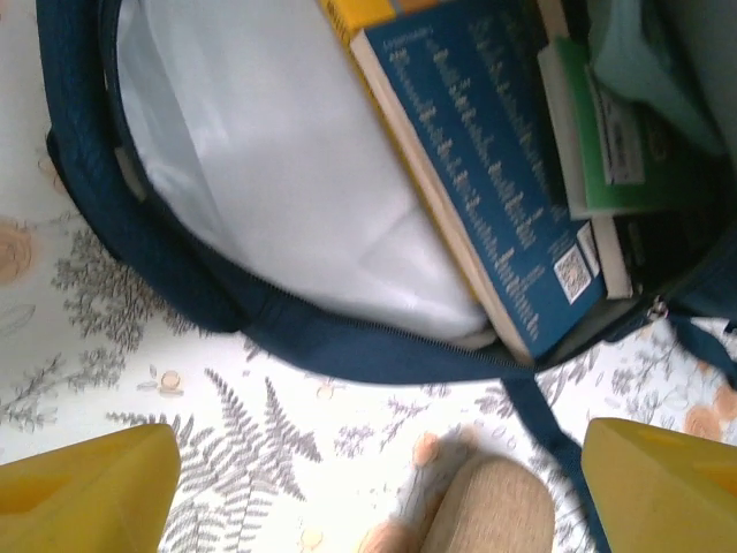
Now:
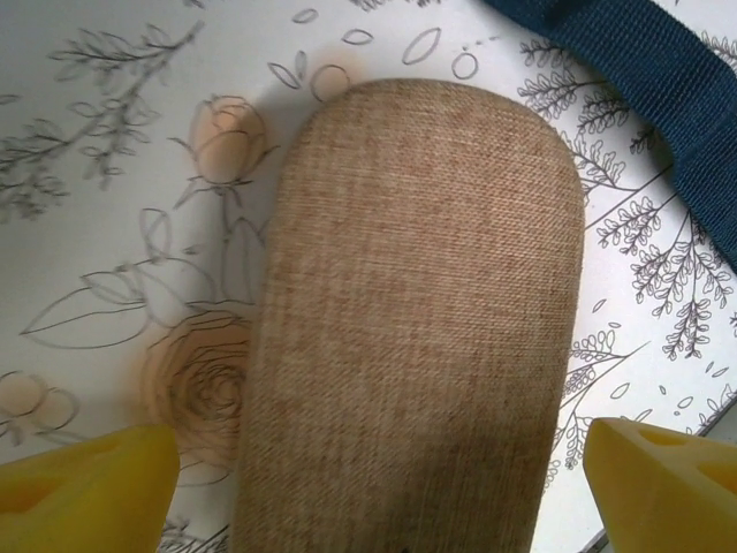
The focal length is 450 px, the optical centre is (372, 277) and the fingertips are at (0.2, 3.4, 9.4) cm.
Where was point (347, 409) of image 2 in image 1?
out of view
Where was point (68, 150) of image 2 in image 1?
[373, 435]
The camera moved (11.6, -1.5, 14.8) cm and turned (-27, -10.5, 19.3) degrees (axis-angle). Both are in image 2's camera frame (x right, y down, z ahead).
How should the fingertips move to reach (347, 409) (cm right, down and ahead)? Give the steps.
Same point in image 1: out of view, so can't triangulate
Depth ≈ 7.8 cm
Right of the camera = (x − centre x) × depth ÷ focal length = (347 − 372) × 7.8 ÷ 450 = -0.4 cm
Down from the camera = (y − centre y) × depth ÷ focal length = (409 − 277) × 7.8 ÷ 450 = 2.3 cm
From the fingertips = (right, down, depth) − fingertips = (-0.4, 2.3, 7.8) − (0.2, 3.4, 9.4) = (-0.6, -1.1, -1.6) cm
Between the fingers? maybe
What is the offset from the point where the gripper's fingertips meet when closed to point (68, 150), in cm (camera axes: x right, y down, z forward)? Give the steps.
Same point in image 1: (373, 435)
Lens distortion: small
Without the rotation = (373, 435) rotated by (27, 10.5, -19.3) degrees = (470, 198)
Disparity in x = 470 − 68 = 402 px
Pixels from centre = 470 − 372 = 98 px
Depth = (focal length × move right − pixels from centre × move ahead) ÷ disparity = (450 × 11.6 − 98 × 14.8) ÷ 402 = (5220 − 1450.4) ÷ 402 = 3769.6 ÷ 402 = 9.4 cm
Right of the camera = (x − centre x) × depth ÷ focal length = (68 − 372) × 9.4 ÷ 450 = -6.4 cm
Down from the camera = (y − centre y) × depth ÷ focal length = (150 − 277) × 9.4 ÷ 450 = -2.7 cm
From the fingertips = (right, down, depth) − fingertips = (-6.4, -2.7, 9.4) − (0.2, 3.4, 9.4) = (-6.6, -6.1, 0.0) cm
Between the fingers? no
